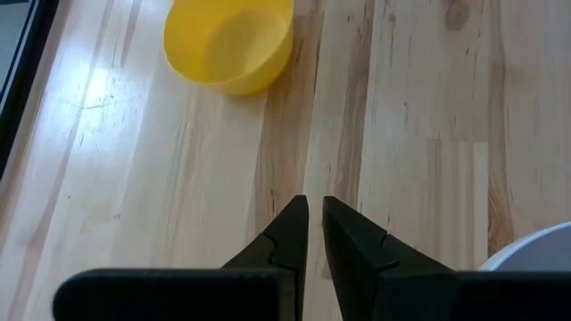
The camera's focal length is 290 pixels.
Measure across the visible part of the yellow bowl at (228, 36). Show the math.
Real size ≈ 11.3 cm
Opposite edges: (164, 47), (292, 47)
Size in the image = 292 - 164 = 128 px
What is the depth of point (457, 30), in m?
0.237
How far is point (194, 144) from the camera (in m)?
0.276
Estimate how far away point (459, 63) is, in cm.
23.1
